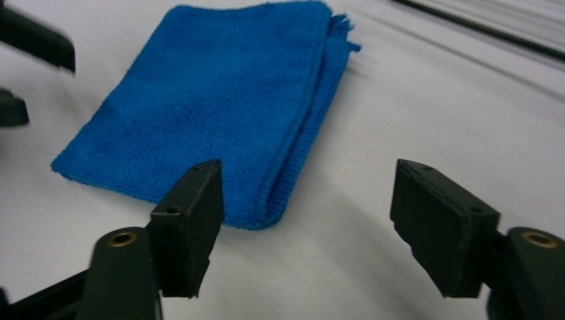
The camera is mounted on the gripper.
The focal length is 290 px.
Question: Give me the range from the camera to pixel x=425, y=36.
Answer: ~19.7 centimetres

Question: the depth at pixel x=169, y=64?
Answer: ~22.1 centimetres

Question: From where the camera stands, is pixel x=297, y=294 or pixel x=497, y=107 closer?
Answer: pixel x=297, y=294

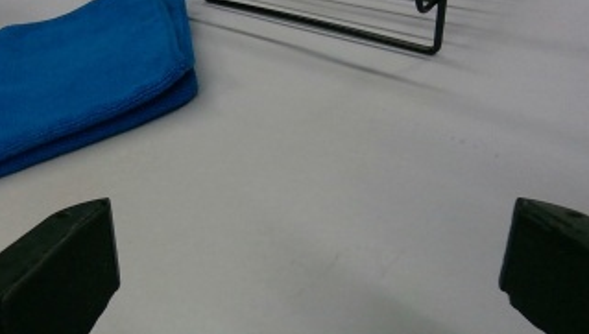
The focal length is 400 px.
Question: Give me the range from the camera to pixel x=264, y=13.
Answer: ~29.7 centimetres

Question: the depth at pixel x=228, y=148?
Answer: ~21.0 centimetres

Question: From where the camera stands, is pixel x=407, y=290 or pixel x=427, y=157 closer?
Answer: pixel x=407, y=290

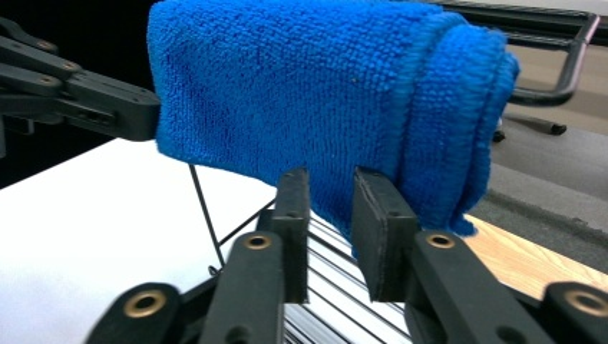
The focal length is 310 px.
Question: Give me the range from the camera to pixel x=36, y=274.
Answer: ~34.8 centimetres

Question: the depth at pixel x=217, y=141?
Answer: ~15.9 centimetres

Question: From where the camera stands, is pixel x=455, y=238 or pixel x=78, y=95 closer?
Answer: pixel x=455, y=238

